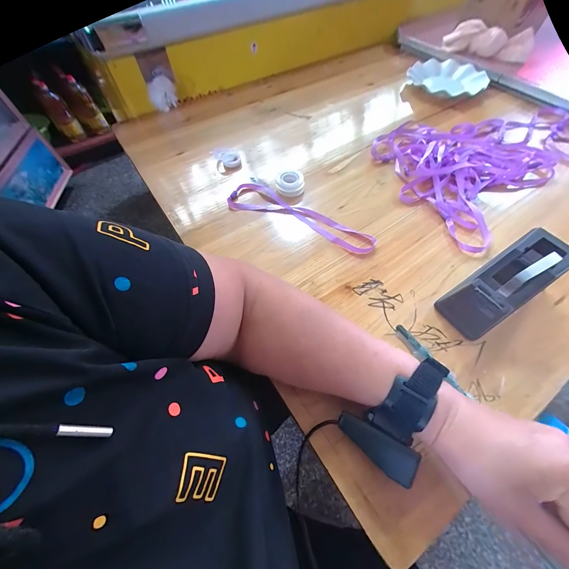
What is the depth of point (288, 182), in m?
0.436
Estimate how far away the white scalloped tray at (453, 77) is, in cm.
65.2
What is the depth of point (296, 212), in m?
0.414
